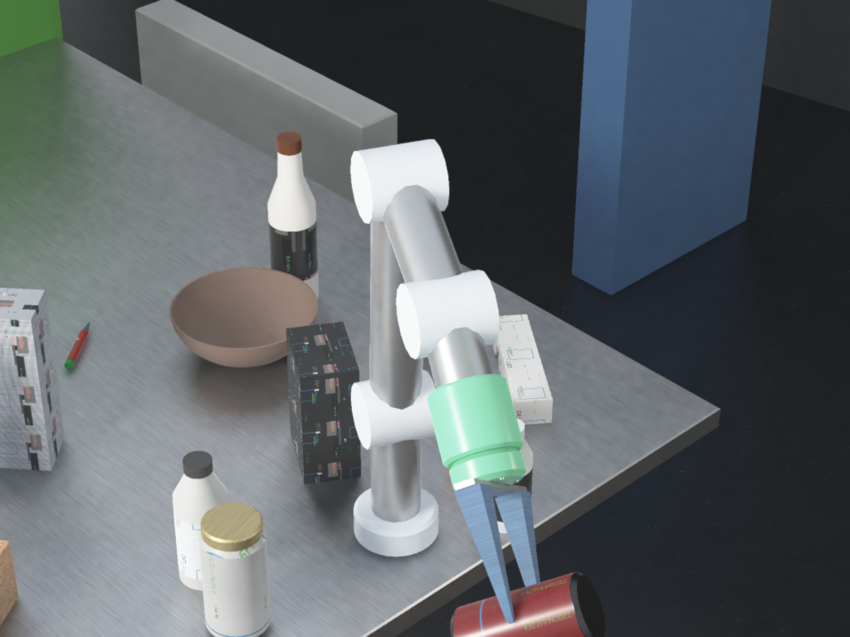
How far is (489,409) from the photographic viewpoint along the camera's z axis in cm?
167.1

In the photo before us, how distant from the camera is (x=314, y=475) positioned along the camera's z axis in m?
2.117

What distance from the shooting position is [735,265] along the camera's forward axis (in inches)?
150.96

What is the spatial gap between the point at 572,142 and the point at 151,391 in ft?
7.072

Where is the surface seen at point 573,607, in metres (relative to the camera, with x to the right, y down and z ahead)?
(0.126, 0.245, 1.605)

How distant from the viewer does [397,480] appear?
1983mm

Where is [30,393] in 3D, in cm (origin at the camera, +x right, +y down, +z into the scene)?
(-43.3, 8.2, 207.9)

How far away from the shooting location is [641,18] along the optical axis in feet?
11.232

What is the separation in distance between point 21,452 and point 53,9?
3.709 feet

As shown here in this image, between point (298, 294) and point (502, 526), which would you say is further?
point (298, 294)

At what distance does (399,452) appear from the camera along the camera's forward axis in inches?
77.25

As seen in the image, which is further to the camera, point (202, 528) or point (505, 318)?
point (505, 318)

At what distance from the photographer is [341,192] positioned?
3329 millimetres

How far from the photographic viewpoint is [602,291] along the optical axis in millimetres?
3753

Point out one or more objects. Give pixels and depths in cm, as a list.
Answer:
- box (323,402): 206.3 cm

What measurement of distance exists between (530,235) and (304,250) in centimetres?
160.3

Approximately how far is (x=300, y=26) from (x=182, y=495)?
9.764ft

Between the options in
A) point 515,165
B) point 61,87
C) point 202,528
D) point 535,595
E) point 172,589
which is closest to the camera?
point 535,595
